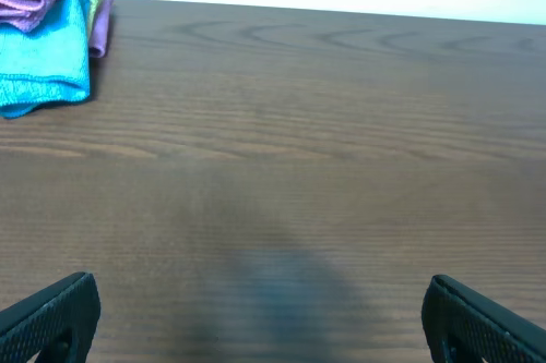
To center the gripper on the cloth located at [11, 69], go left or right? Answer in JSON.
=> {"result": "left"}
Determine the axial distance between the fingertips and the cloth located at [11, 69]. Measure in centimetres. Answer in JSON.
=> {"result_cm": 25.7}
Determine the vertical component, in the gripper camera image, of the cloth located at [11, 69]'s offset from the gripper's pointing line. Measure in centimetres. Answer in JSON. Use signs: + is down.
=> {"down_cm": -1.2}
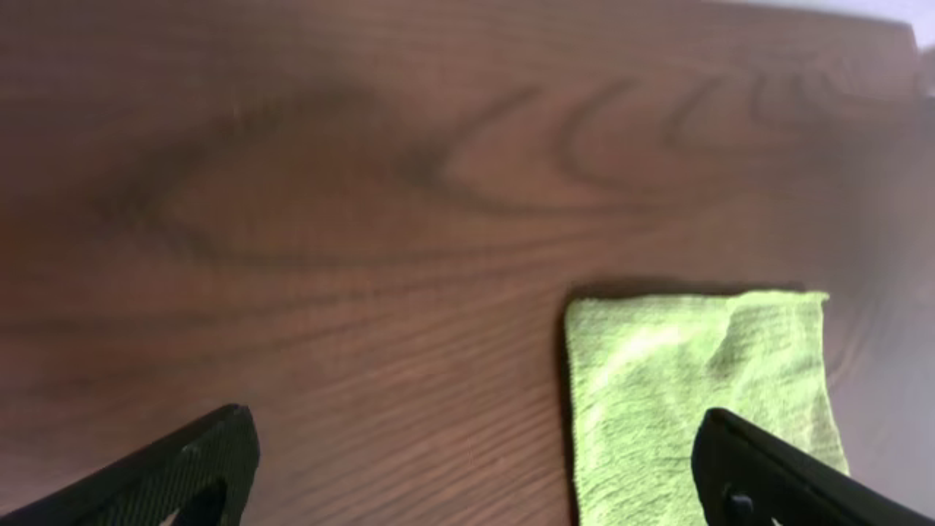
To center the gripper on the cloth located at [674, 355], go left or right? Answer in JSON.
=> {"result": "right"}
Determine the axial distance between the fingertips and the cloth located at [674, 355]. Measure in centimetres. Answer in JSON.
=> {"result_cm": 17.2}
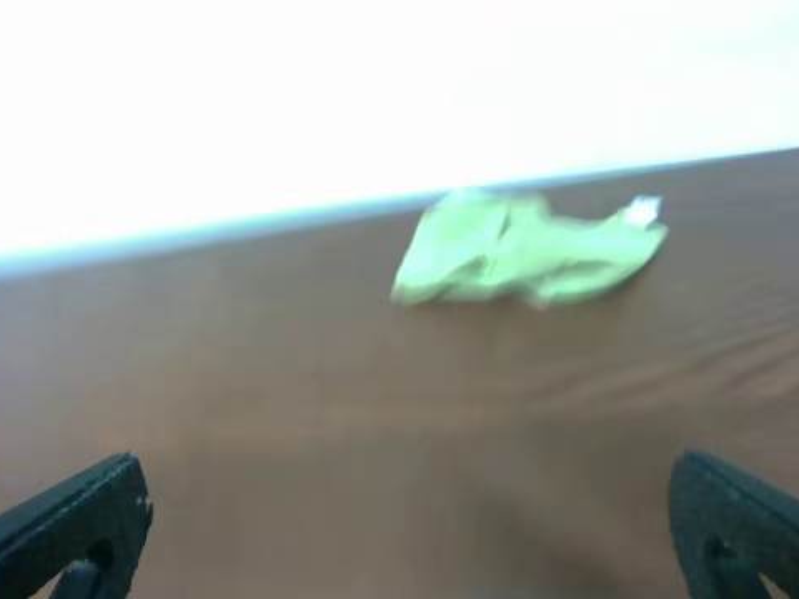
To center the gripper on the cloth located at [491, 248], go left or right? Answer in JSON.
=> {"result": "right"}
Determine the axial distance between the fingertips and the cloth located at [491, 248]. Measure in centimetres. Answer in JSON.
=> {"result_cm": 39.9}
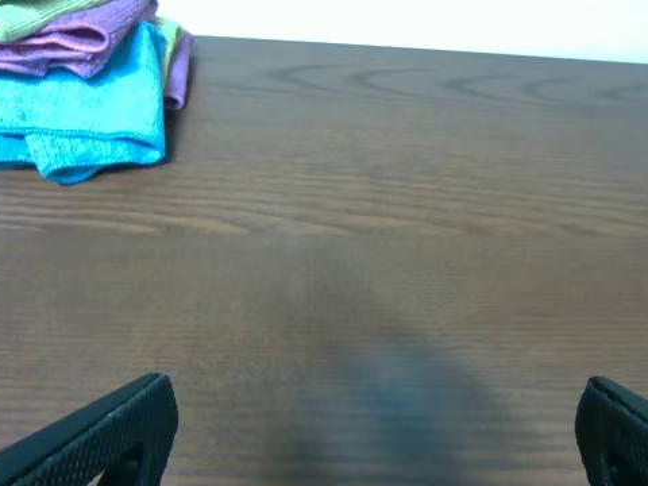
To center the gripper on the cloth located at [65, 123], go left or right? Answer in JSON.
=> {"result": "left"}
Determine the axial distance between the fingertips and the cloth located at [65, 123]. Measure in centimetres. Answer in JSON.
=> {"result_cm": 25.6}
